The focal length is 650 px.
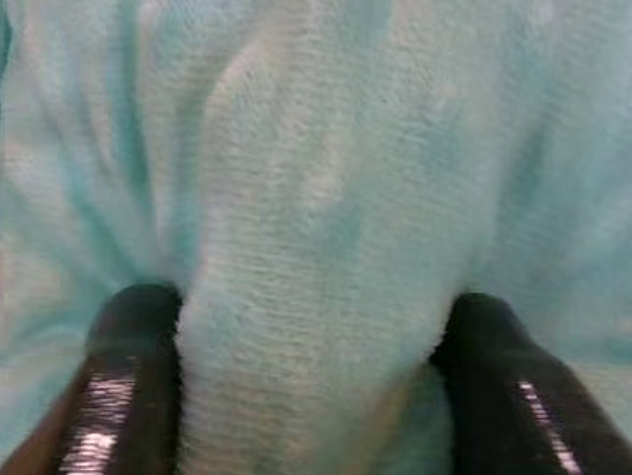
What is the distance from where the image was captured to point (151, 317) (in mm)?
74

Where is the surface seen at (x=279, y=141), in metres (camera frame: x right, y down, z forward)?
(-0.004, -0.011, 0.076)

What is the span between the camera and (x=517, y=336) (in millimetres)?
78

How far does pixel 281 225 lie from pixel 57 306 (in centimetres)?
5.7

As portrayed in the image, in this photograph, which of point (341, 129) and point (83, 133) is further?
point (83, 133)

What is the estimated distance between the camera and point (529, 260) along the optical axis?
0.10 metres

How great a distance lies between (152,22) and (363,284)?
0.158ft

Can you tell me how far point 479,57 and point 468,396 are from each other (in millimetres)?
43

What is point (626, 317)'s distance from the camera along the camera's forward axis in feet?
0.35

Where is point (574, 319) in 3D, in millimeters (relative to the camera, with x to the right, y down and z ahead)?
(41, 13, 107)

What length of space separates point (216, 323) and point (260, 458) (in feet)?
0.05

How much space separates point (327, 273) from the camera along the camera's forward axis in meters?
0.07

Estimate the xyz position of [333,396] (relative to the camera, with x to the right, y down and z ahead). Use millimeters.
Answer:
(2, 18, 71)

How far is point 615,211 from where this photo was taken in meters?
0.10

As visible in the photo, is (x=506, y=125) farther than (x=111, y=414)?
Yes

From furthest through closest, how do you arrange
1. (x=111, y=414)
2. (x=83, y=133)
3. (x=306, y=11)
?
(x=83, y=133), (x=306, y=11), (x=111, y=414)

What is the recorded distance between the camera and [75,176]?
0.11 m

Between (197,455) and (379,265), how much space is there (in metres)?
0.03

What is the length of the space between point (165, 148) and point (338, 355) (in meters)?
0.04

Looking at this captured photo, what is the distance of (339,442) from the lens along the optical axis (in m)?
0.07

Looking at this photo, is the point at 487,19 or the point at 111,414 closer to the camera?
the point at 111,414

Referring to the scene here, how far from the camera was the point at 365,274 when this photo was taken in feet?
0.24

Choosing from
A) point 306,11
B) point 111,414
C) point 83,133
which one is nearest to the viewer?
point 111,414
